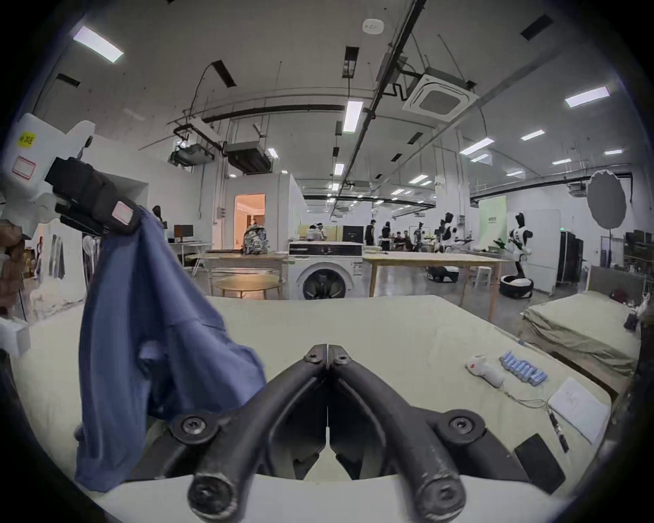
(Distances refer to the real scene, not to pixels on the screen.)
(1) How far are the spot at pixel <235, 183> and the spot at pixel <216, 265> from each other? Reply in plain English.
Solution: ~5.74 m
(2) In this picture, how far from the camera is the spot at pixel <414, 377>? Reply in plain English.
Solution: 0.39 m, roughly.
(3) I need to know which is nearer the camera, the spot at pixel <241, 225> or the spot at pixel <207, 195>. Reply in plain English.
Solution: It looks like the spot at pixel <207, 195> is nearer.
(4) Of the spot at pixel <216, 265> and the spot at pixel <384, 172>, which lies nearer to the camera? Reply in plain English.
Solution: Should be the spot at pixel <216, 265>.
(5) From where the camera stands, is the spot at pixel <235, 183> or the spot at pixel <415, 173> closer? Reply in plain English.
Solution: The spot at pixel <235, 183> is nearer the lens.
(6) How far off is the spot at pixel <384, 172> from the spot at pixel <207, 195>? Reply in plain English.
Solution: I'd say 7.87 m.
